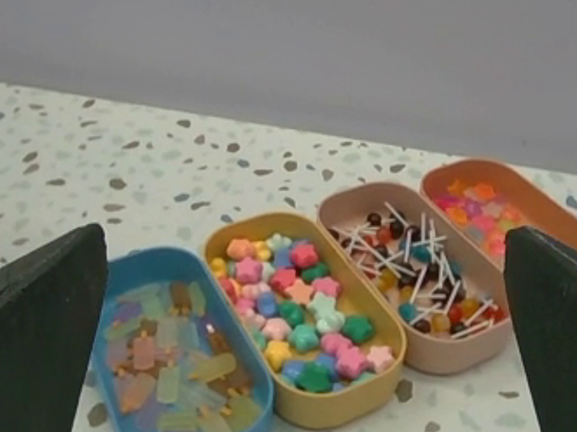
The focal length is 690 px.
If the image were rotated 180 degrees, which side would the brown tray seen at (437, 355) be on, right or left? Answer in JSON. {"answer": "left"}
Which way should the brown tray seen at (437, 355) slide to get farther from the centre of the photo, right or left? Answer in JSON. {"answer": "right"}
